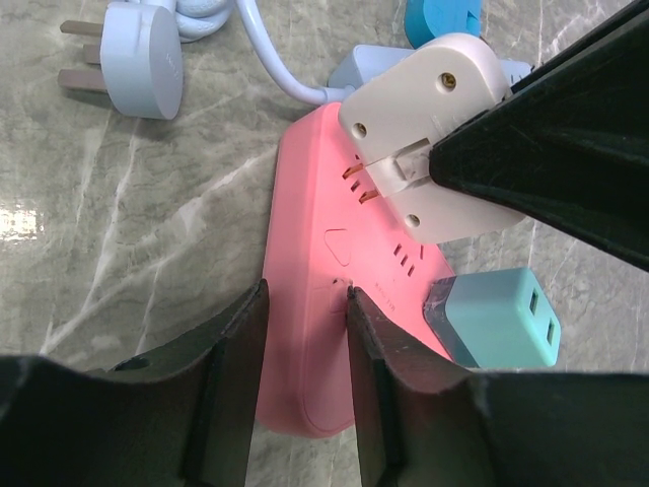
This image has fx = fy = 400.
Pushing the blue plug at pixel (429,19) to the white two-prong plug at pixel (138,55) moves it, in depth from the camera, closer
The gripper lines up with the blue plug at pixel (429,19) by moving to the right.
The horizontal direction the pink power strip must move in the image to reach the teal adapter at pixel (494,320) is right.
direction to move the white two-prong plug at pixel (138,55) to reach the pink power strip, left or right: right
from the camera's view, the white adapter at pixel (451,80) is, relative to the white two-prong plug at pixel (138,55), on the right.
